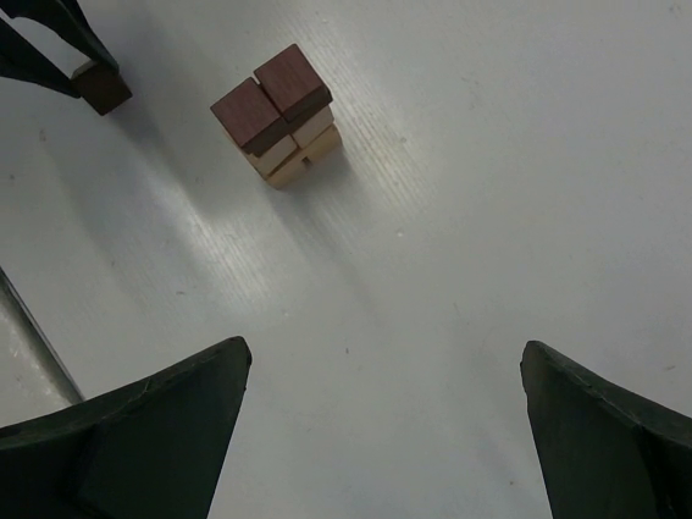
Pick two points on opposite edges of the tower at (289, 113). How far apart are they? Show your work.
Real span ≈ 6.0 cm
Edges: (242, 150), (326, 85)
Span in pixels = √((326 − 242)² + (150 − 85)²) = 106 px
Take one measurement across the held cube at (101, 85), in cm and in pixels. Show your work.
Real span ≈ 3.1 cm
Edges: (84, 98), (117, 73)
Span in pixels = √((117 − 84)² + (98 − 73)²) = 41 px
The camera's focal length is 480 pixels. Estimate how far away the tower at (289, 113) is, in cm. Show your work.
Distance = focal length × real span ÷ span in pixels = 480 × 6.0 ÷ 106 = 27.2 cm
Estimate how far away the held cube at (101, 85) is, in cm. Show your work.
Distance = focal length × real span ÷ span in pixels = 480 × 3.1 ÷ 41 = 36.3 cm
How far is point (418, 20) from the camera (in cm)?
37.0
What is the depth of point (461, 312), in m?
0.370
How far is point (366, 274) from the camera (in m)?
0.371
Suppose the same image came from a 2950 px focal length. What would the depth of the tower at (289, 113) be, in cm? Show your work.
Distance = focal length × real span ÷ span in pixels = 2950 × 6.0 ÷ 106 = 167.0 cm
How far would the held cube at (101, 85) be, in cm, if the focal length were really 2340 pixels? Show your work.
Distance = focal length × real span ÷ span in pixels = 2340 × 3.1 ÷ 41 = 176.9 cm
